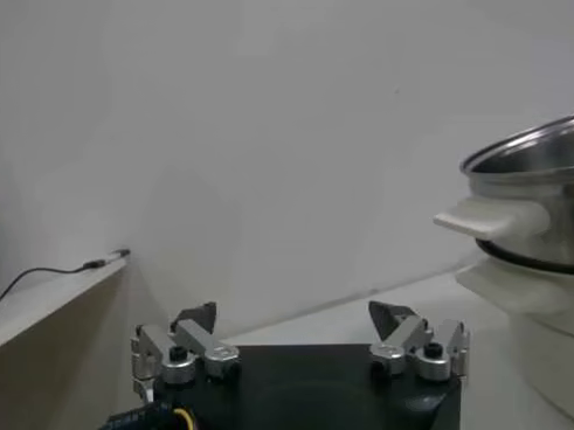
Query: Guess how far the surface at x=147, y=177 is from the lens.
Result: 68 centimeters.
